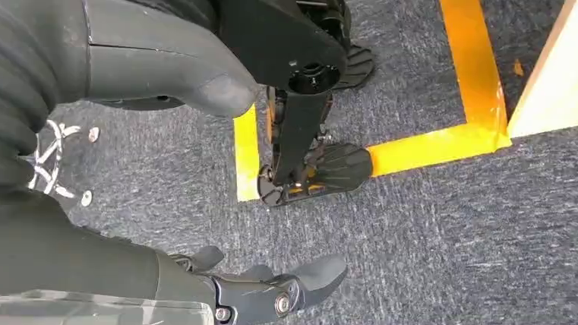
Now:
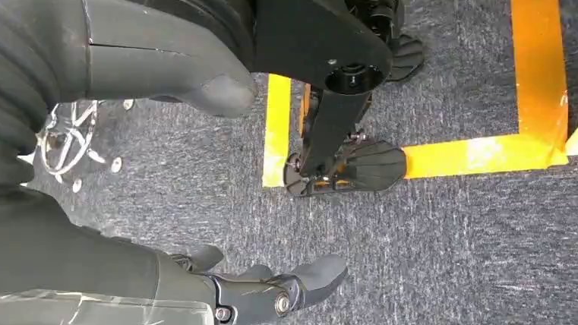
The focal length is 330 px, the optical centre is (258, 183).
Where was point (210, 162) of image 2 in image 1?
[183, 184]
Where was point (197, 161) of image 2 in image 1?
[170, 184]
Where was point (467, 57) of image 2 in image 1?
[412, 60]
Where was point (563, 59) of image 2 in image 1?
[493, 55]
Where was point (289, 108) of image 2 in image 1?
[256, 123]
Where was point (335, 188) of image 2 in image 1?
[308, 194]
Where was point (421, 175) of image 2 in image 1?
[386, 171]
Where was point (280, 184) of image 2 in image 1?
[255, 197]
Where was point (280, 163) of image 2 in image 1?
[253, 176]
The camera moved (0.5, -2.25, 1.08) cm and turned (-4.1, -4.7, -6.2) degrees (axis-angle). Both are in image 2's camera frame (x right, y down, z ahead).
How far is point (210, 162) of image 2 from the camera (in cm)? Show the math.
Match in image 1: (183, 184)
Lens distortion: small
With the camera's turn undone = (183, 184) rotated by (4.1, 4.7, 6.2) degrees = (212, 154)
Disparity in y = 154 - 162 = -8 px, too small to triangulate
Depth by eye ≈ 85.5 cm
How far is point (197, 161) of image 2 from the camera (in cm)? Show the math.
Match in image 1: (170, 184)
Lens distortion: small
With the camera's turn undone = (170, 184) rotated by (4.1, 4.7, 6.2) degrees = (200, 153)
Disparity in y = 153 - 161 = -8 px, too small to triangulate
Depth by eye ≈ 87.8 cm
